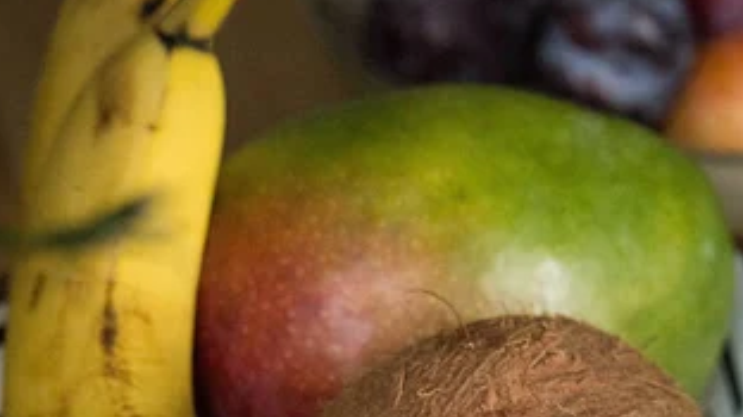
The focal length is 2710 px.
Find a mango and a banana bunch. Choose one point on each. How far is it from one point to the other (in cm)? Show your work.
Mango: at (444, 246), depth ~ 65.6 cm
Banana bunch: at (139, 282), depth ~ 65.8 cm
Difference in the image plane ~ 7.5 cm
Depth difference = 65.8 - 65.6 = 0.2 cm
Total distance = sqrt(difference in the image plane**2 + depth difference**2) = sqrt(7.5**2 + 0.2**2) = 7.5 cm
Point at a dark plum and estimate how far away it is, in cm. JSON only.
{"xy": [608, 39], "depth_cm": 85.3}
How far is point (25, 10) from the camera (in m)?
1.147
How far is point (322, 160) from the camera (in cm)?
67.5
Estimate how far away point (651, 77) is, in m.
0.855
